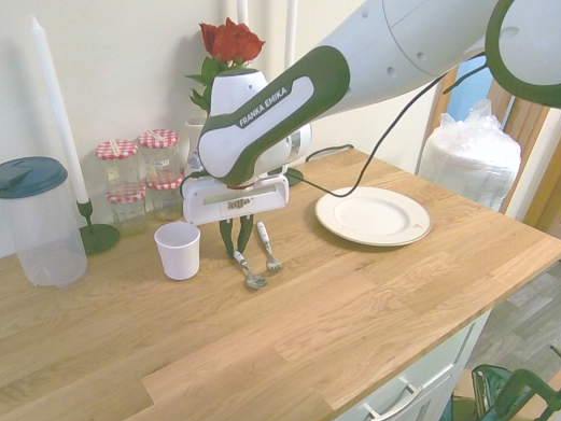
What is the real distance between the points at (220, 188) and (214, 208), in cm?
3.8
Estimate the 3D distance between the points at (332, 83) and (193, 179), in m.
0.34
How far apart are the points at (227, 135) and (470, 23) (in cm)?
28.3
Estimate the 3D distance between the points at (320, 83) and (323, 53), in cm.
2.9
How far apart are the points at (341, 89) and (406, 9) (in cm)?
8.8
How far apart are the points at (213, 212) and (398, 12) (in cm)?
44.0
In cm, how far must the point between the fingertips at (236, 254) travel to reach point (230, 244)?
3.9
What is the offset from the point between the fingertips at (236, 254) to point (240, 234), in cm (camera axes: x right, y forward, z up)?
0.9, -2.5, 4.0
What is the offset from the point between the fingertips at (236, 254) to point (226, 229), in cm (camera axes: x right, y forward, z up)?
-1.8, -5.7, 4.6
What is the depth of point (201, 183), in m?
0.73
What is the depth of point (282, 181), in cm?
76.7
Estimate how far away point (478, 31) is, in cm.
37.2
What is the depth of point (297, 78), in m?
0.46
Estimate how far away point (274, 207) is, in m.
0.80
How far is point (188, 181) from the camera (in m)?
0.72
